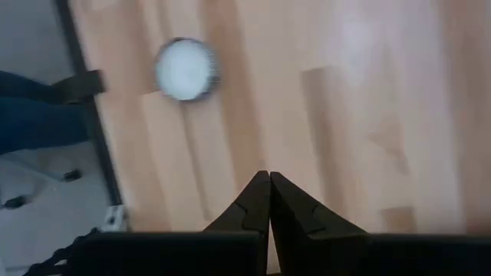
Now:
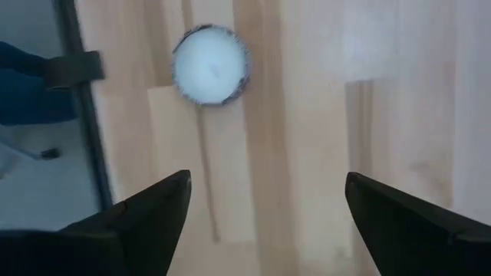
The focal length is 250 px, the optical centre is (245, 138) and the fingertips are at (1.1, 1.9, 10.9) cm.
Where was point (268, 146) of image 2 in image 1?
[242, 131]
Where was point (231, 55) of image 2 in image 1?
[199, 59]
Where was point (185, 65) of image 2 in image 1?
[165, 72]
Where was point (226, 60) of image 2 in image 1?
[196, 64]
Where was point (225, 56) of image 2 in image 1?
[194, 61]
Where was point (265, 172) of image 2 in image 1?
[242, 154]
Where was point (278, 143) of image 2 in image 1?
[250, 128]
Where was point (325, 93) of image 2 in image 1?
[285, 82]
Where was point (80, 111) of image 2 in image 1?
[90, 126]
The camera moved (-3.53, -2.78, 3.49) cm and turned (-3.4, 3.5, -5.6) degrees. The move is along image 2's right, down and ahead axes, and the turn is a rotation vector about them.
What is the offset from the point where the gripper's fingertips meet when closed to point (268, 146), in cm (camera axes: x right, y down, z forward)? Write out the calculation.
Same point in image 1: (242, 131)
Lens distortion: small
Without the rotation = (242, 131) rotated by (3.4, -3.5, 5.6) degrees = (228, 115)
Parallax in x = 228 - 268 = -40 px
Pixels from centre = 228 - 245 = -17 px
Depth = (focal length * move right - pixels from centre * move ahead) / parallax = (250 * (-3.53) - (-17) * 3.49) / (-40) = (-882.5 - (-59.33)) / (-40) = -823.17 / (-40) = 20.6 cm
Right of the camera = (x - centre x) * depth / focal length = (268 - 245) * 20.6 / 250 = 1.9 cm
Down from the camera = (y - centre y) * depth / focal length = (146 - 138) * 20.6 / 250 = 0.7 cm
Offset = (right, down, depth) - fingertips = (1.9, 0.7, 20.6) - (1.1, 1.9, 10.9) = (0.8, -1.2, 9.7) cm
Between the fingers? no
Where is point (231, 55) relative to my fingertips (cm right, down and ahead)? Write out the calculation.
Same point in image 1: (199, 59)
Lens distortion: small
Without the rotation = (199, 59) rotated by (3.4, -3.5, 5.6) degrees = (191, 36)
Parallax in x = 191 - 231 = -40 px
Pixels from centre = 191 - 245 = -54 px
Depth = (focal length * move right - pixels from centre * move ahead) / parallax = (250 * (-3.53) - (-54) * 3.49) / (-40) = (-882.5 - (-188.46)) / (-40) = -694.04 / (-40) = 17.4 cm
Right of the camera = (x - centre x) * depth / focal length = (231 - 245) * 17.4 / 250 = -1.0 cm
Down from the camera = (y - centre y) * depth / focal length = (55 - 138) * 17.4 / 250 = -5.8 cm
Offset = (right, down, depth) - fingertips = (-1.0, -5.8, 17.4) - (1.1, 1.9, 10.9) = (-2.1, -7.7, 6.5) cm
Between the fingers? no
